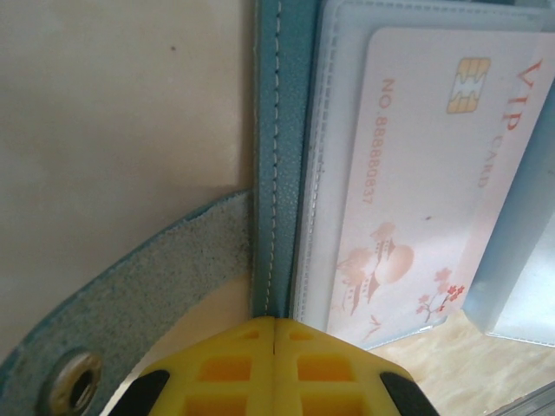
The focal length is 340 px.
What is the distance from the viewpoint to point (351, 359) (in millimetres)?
70

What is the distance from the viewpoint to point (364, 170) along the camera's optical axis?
2.88 inches

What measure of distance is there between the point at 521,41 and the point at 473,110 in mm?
16

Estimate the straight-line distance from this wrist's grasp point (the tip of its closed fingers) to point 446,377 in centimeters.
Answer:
11.8

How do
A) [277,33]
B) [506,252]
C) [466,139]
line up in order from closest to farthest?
[277,33]
[466,139]
[506,252]

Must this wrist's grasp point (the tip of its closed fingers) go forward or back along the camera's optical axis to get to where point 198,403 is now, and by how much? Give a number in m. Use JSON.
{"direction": "back", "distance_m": 0.034}

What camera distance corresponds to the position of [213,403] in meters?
0.060

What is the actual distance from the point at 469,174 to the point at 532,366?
19.5 centimetres

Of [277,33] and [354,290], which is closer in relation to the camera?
[277,33]

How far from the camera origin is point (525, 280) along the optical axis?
106 millimetres

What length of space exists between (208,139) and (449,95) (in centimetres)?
5.1

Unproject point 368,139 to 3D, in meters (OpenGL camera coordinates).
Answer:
(0.020, 0.015, -0.070)

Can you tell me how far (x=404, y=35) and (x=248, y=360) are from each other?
0.070 meters

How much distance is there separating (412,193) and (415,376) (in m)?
0.108

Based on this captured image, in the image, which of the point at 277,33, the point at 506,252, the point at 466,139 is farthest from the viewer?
the point at 506,252

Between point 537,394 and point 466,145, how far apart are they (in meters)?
0.258

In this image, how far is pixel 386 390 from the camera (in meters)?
0.059

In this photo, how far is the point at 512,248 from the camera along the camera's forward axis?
10.3 centimetres

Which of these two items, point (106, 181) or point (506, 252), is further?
point (506, 252)

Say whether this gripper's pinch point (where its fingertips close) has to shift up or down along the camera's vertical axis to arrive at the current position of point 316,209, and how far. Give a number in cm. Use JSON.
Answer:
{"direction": "up", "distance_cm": 3.5}

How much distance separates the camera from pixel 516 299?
109 millimetres

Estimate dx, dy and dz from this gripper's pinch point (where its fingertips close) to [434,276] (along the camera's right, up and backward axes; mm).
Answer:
(47, 15, -7)

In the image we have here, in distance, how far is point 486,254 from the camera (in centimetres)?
10.9

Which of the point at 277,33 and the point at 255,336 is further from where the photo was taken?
the point at 255,336

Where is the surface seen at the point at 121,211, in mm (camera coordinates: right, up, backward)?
(-29, 0, -65)

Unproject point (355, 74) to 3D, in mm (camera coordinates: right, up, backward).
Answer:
(16, 25, -63)

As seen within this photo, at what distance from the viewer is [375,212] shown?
3.14 inches
